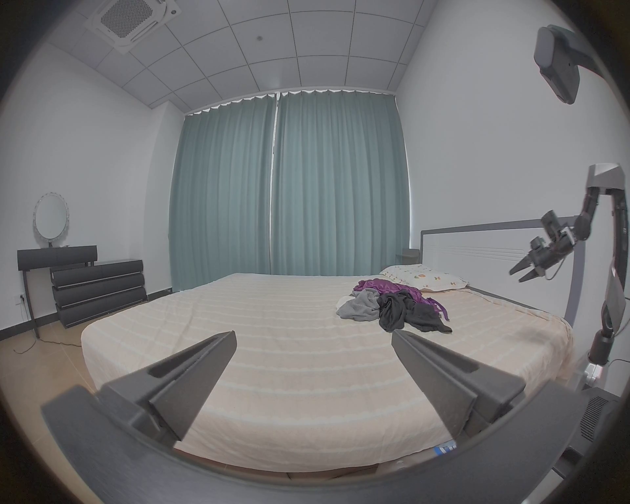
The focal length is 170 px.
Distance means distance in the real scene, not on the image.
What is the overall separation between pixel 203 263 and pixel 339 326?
2149mm

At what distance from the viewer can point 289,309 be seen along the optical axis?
79.6 centimetres

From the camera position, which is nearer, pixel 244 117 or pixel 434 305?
pixel 434 305

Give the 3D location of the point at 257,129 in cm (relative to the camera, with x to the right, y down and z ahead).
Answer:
(-76.4, -164.1, 190.1)

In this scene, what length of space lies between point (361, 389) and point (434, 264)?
1.44 m

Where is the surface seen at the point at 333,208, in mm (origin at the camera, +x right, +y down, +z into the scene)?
(213, -499, 1915)

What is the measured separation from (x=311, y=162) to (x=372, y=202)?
0.87 metres

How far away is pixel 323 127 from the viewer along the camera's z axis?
1869 mm

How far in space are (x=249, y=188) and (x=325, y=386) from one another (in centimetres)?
211.9

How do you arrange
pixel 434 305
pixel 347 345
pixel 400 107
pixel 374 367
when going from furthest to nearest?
1. pixel 400 107
2. pixel 434 305
3. pixel 347 345
4. pixel 374 367

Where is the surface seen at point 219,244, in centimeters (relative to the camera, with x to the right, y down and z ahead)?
(-122.7, -9.9, 201.7)

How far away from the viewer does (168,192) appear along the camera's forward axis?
6.415 feet

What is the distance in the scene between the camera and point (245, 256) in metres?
2.00

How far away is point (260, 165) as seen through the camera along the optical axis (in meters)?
1.92

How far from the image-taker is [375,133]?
1.85 m

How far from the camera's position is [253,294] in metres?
1.01

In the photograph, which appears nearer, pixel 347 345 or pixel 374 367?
pixel 374 367

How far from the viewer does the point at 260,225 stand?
1965 millimetres

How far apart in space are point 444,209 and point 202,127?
331.9 centimetres

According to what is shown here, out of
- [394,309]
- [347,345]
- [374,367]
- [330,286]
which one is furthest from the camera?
[330,286]

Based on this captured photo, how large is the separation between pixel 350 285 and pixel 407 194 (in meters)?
1.43

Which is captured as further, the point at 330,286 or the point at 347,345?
the point at 330,286

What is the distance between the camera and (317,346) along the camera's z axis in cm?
49.9
